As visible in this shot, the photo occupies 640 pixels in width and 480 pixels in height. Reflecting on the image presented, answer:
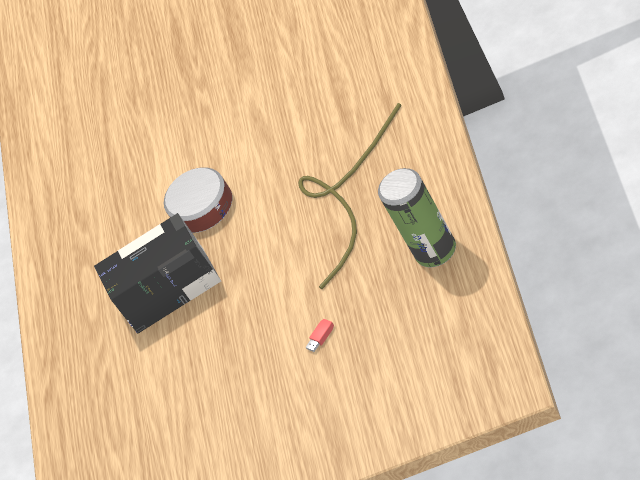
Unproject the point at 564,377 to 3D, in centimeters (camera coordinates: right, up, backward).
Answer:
(36.3, -20.4, -307.2)

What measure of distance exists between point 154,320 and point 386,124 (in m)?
0.39

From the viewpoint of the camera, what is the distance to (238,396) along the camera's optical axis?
8.086 feet

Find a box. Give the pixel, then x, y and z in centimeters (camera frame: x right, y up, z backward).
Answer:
(157,273), at (-19.9, -4.1, -253.2)

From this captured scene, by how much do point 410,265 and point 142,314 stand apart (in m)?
0.34

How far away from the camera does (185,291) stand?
101.22 inches

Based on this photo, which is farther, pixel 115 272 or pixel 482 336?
pixel 115 272

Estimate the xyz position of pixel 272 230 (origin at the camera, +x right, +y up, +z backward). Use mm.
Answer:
(-60, 12, -2604)

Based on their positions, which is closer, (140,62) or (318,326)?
(318,326)

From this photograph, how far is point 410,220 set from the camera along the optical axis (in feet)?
7.86

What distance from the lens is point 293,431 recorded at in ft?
7.88

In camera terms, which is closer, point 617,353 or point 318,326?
point 318,326

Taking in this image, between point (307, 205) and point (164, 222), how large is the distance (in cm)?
18.2

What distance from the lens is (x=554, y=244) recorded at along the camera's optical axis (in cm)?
322.8

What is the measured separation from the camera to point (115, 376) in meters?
2.56

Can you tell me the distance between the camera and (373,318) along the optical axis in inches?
96.76

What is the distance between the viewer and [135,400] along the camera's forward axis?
2522mm

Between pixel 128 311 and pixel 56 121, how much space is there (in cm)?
43.5
